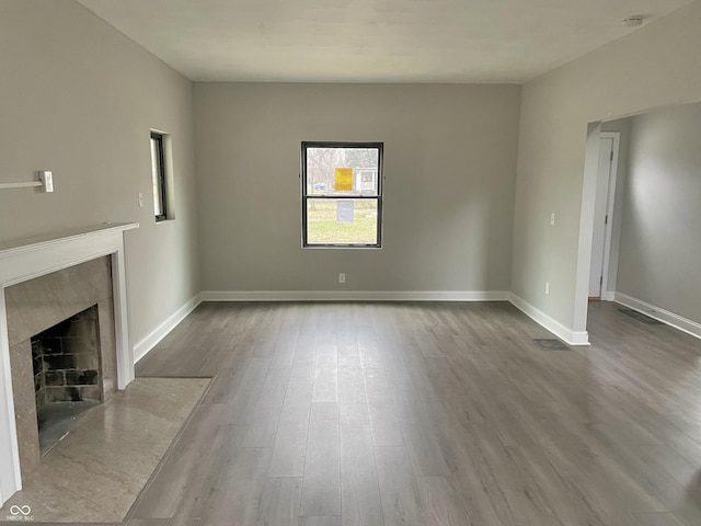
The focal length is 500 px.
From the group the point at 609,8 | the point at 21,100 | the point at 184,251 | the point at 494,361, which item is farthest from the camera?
the point at 184,251

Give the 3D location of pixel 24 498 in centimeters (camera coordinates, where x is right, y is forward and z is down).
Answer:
(-155, 235, 112)

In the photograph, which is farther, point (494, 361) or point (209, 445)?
point (494, 361)

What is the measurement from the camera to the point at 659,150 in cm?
555

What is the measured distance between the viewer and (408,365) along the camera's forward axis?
13.5 feet

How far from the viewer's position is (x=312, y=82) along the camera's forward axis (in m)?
5.86

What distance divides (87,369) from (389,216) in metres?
3.86

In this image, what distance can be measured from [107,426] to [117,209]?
1.63 meters

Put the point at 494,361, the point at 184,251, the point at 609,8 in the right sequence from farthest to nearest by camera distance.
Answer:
the point at 184,251 > the point at 494,361 > the point at 609,8

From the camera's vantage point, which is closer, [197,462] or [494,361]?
[197,462]

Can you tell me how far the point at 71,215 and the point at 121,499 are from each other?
5.70 feet

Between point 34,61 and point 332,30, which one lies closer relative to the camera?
point 34,61

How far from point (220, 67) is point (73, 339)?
310 centimetres

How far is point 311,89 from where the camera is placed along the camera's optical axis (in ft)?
19.4

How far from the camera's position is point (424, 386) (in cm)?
370

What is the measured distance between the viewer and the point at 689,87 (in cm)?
317

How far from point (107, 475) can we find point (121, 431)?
47 centimetres

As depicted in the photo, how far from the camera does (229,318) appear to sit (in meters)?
5.48

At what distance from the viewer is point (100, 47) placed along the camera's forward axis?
350 cm

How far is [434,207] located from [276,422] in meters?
3.80

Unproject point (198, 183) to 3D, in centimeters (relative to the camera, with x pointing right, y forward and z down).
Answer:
(-185, 603, -97)

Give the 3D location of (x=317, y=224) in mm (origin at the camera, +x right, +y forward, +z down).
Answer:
(-421, 6242, -490)

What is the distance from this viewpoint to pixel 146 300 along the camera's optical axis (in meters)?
4.41
